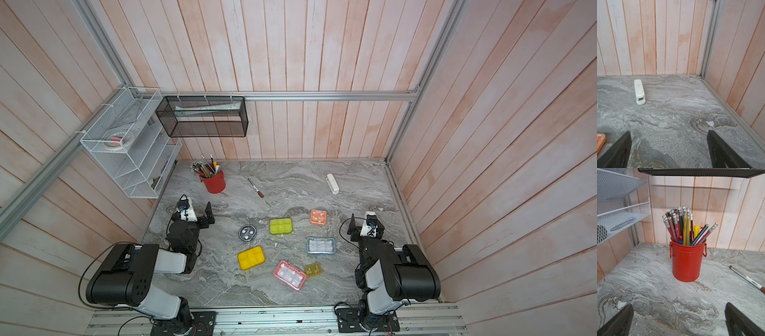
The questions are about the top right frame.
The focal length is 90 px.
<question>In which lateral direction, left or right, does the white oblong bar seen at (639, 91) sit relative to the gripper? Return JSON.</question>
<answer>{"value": "left"}</answer>
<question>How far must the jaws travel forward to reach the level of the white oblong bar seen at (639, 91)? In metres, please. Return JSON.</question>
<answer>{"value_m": 0.207}</answer>
